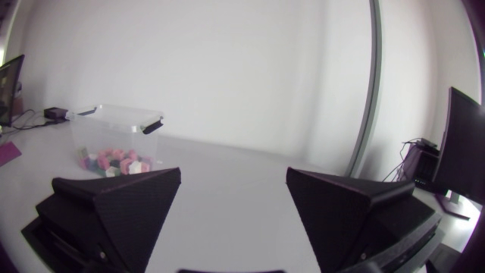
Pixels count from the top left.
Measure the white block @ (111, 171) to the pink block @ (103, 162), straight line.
Looks like 3.6cm.
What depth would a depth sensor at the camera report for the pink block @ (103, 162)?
That's 38.9cm.
